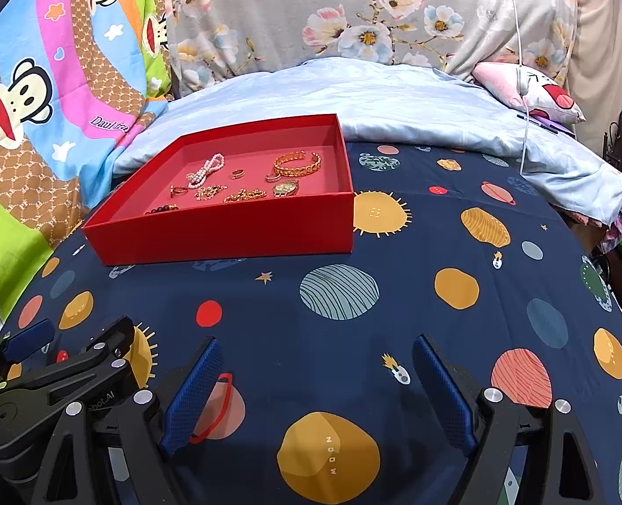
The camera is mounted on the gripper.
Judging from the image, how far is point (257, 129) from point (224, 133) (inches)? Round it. 2 inches.
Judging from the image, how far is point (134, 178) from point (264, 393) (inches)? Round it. 11 inches.
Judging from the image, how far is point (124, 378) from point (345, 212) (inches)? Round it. 6 inches.
